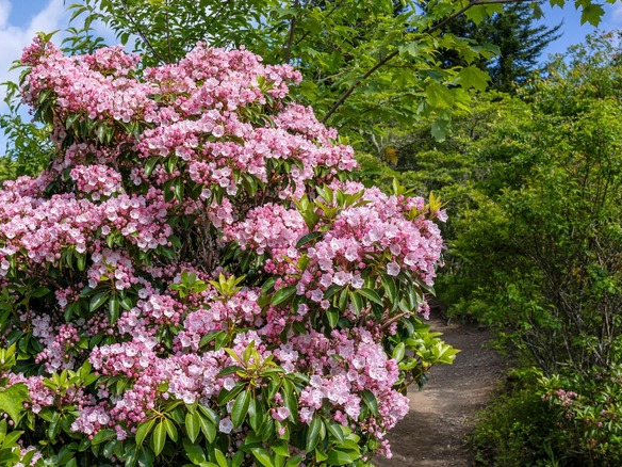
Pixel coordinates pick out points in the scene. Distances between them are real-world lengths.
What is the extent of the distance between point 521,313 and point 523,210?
73 centimetres

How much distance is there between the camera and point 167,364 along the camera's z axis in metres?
2.28

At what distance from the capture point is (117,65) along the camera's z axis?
10.3ft

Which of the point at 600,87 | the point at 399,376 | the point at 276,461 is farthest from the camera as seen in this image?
the point at 600,87

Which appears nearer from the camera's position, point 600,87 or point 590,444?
point 590,444

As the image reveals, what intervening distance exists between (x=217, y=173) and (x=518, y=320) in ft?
10.6

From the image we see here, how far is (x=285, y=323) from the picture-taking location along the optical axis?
2.33 meters

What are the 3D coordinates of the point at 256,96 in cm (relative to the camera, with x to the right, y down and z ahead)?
(-24, -59, 299)

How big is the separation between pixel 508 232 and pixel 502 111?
2.27m

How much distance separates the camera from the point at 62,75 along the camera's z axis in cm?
283

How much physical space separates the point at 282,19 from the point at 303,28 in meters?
0.63

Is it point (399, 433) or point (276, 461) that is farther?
point (399, 433)

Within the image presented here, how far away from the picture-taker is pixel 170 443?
230cm

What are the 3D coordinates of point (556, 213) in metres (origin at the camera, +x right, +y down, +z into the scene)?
(1.67, -0.13, 4.67)

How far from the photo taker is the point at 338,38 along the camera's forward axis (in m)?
4.26

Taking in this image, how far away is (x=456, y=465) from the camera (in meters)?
5.03

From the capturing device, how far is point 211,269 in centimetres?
287

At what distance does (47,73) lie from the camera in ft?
9.25

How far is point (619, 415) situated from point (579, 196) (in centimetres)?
147

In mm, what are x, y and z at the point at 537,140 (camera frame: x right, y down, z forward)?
(1642, -676, 4992)

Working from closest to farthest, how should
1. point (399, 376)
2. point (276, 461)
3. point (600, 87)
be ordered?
point (276, 461), point (399, 376), point (600, 87)

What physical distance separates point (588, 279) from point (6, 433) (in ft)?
12.9

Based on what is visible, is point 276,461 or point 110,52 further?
point 110,52
